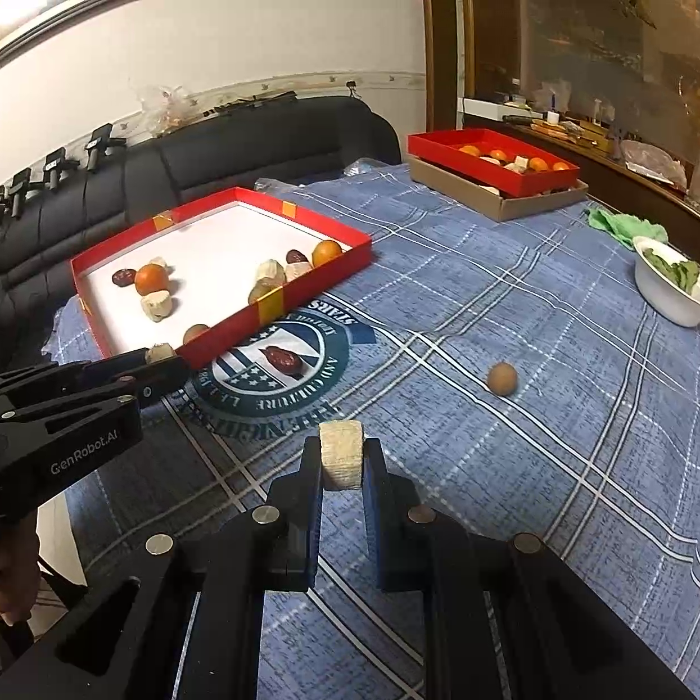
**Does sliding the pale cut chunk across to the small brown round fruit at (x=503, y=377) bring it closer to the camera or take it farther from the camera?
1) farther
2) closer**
1)

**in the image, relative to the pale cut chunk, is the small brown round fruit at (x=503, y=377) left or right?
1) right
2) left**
1)

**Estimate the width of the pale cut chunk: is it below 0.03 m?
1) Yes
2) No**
1)

